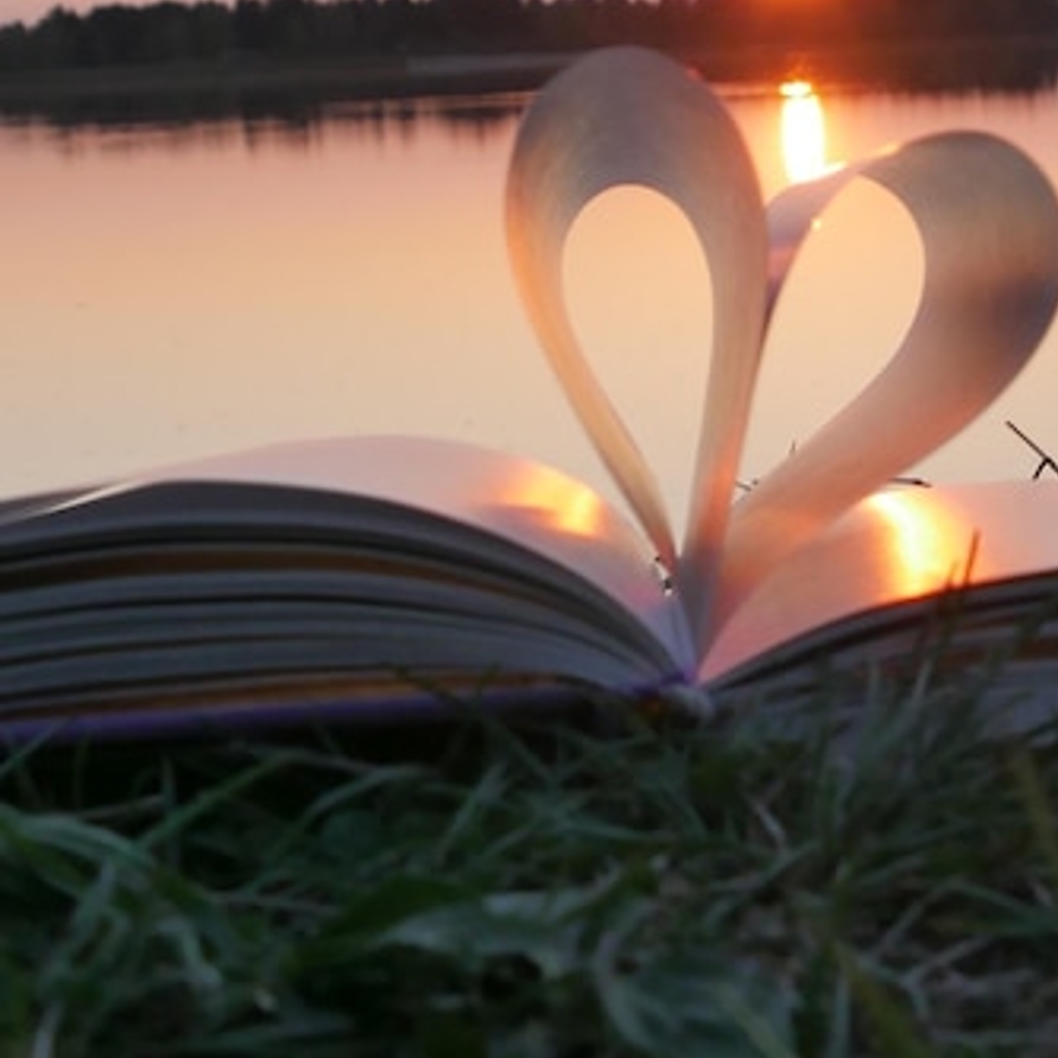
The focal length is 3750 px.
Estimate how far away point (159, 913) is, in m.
0.448
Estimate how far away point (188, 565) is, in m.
0.519
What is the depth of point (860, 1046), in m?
0.425
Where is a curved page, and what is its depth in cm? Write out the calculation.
Position in the image: (730, 226)
Edges: (609, 55), (698, 631)
Size in pixels = sqrt((698 - 609)^2 + (631 - 55)^2) = 583 px
Real size ≈ 8.7 cm
Distance = focal length * real size / size in pixels = 3750 * 8.7 / 583 = 56.0 cm
